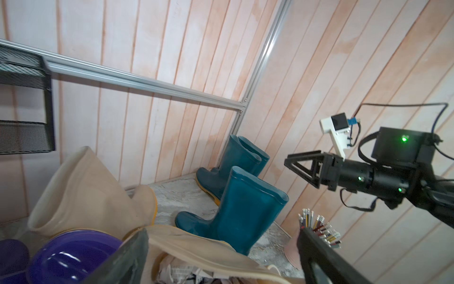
Q1. how far sideways is the beige boot @ (84,199) from the tool tip
I need it in mm. Return JSON. Positive means right.
A1. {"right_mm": -232}

Q2. How far does the arm still need to advance before the fingertips are even with the beige boot @ (84,199), in mm? Return JSON.
A2. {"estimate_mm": 137}

